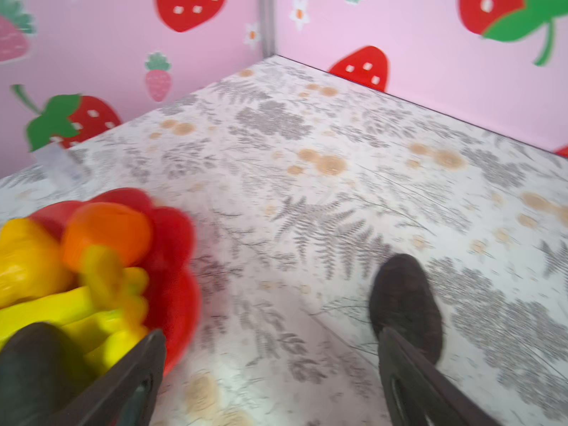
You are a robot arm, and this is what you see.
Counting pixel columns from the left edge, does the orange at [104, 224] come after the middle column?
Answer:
no
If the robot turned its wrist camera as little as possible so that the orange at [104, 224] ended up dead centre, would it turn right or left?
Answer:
left
